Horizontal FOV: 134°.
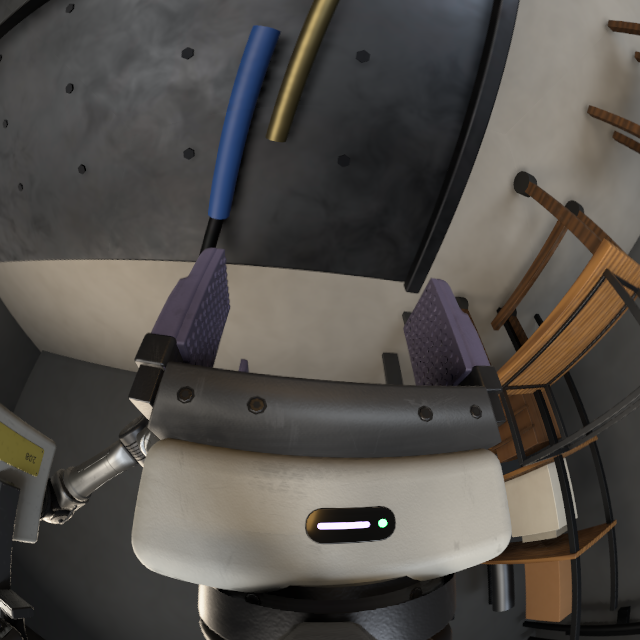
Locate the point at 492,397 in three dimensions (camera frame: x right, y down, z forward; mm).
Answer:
(61, 27, 81)

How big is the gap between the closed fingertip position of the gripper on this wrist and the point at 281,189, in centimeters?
24.2

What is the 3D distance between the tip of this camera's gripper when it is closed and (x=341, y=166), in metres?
0.23

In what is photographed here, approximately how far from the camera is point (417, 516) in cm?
4.7

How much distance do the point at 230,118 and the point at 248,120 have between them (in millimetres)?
20

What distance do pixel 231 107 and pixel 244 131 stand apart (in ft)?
0.10

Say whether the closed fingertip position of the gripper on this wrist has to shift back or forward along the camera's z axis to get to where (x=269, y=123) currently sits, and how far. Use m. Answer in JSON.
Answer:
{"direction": "forward", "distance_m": 0.109}

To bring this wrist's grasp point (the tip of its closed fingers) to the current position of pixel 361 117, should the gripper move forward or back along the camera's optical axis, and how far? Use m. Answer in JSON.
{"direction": "forward", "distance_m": 0.114}

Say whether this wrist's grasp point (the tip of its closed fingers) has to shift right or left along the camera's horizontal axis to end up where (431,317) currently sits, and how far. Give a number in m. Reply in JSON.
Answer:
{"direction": "right", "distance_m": 0.048}

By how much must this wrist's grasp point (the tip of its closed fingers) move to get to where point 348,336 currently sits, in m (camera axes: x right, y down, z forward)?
(0.194, 0.127, 1.757)

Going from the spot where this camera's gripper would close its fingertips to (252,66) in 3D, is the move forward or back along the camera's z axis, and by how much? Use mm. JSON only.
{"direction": "forward", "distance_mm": 49}

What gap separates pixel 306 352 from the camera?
2.03 m

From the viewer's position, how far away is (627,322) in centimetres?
117.8

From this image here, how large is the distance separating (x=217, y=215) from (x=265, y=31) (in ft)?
0.74

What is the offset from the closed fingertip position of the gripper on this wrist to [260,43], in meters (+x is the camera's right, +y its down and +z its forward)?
(-0.059, -0.249, 0.030)

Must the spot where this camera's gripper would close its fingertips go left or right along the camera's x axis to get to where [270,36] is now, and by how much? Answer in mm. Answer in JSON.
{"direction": "left", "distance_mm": 50}

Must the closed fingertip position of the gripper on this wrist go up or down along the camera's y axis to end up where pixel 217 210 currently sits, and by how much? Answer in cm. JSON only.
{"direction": "up", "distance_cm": 12.1}

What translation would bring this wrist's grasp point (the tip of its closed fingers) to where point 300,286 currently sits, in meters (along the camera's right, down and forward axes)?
(-0.114, -0.178, 1.422)

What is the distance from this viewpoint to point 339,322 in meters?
1.78

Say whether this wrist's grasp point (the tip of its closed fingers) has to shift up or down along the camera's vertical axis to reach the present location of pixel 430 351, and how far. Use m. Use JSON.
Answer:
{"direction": "down", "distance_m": 0.027}
